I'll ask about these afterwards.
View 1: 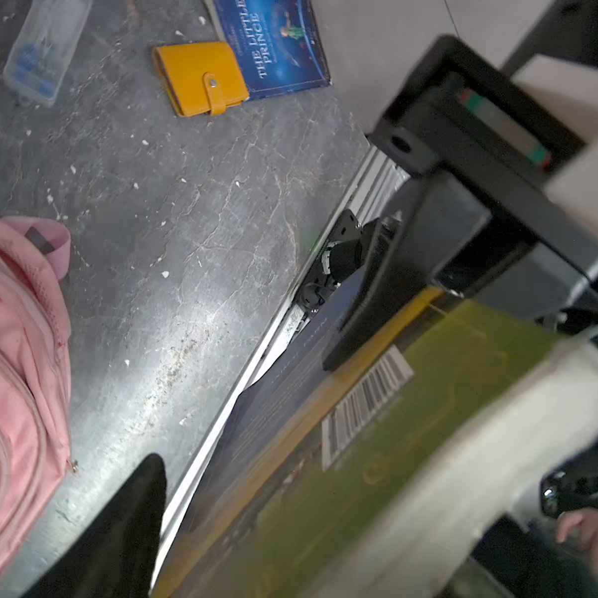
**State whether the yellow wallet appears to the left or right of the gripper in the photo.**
Left

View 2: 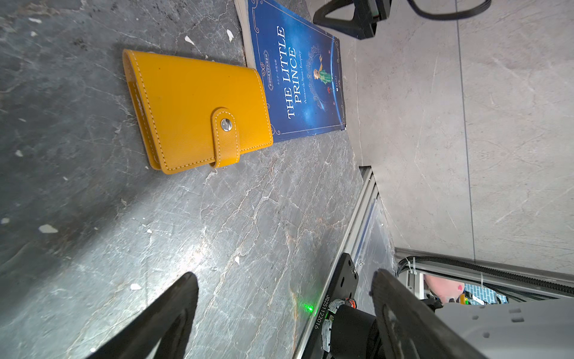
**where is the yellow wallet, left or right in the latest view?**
Left

